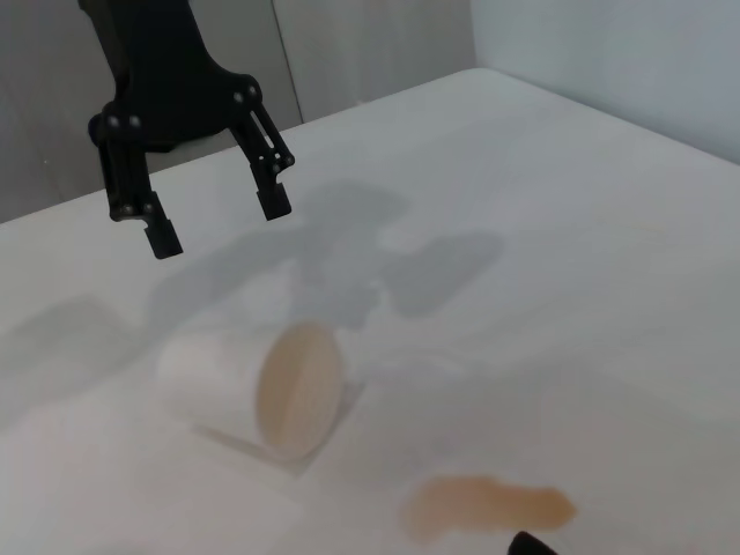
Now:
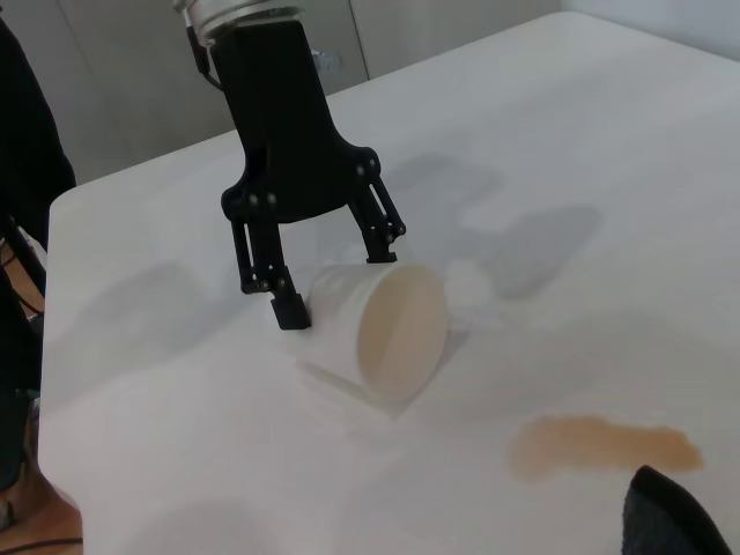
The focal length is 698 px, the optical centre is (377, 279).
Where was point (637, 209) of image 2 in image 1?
[536, 270]
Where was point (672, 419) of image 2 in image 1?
[555, 478]
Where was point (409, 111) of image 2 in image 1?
[329, 164]
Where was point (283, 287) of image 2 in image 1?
moved
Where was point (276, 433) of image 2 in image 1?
[173, 495]
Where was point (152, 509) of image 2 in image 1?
out of view
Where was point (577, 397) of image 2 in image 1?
[470, 456]
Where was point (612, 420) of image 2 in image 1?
[500, 480]
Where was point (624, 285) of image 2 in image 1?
[520, 344]
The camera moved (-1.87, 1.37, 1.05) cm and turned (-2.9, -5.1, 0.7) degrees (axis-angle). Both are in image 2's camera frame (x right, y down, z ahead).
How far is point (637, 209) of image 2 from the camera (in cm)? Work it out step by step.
Same point in image 1: (536, 270)
Lens distortion: small
With the camera's turn undone = (536, 270) rotated by (2.9, 5.1, -0.7) degrees = (603, 232)
Disparity in x = 603 − 637 = -34 px
Pixels from centre = 603 − 377 = 226 px
Depth = (focal length × move right − pixels from centre × move ahead) / disparity = (698 × (-1.87) − 226 × 1.05) / (-34) = (-1305.26 − 237.3) / (-34) = -1542.56 / (-34) = 45.4 cm
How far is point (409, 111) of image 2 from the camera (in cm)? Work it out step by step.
Same point in image 1: (329, 164)
Lens distortion: small
With the camera's turn undone = (329, 164) rotated by (2.9, 5.1, -0.7) degrees = (389, 128)
Disparity in x = 389 − 409 = -20 px
Pixels from centre = 389 − 377 = 12 px
Depth = (focal length × move right − pixels from centre × move ahead) / disparity = (698 × (-1.87) − 12 × 1.05) / (-20) = (-1305.26 − 12.6) / (-20) = -1317.86 / (-20) = 65.9 cm
